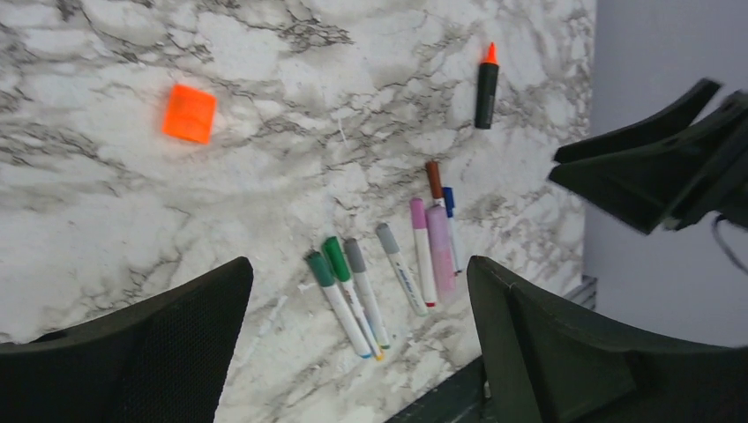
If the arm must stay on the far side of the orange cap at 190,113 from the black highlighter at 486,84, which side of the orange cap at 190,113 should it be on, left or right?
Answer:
Left
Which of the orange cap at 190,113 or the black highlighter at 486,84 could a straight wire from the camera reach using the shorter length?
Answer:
The orange cap
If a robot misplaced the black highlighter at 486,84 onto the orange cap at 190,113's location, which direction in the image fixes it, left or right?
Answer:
Right
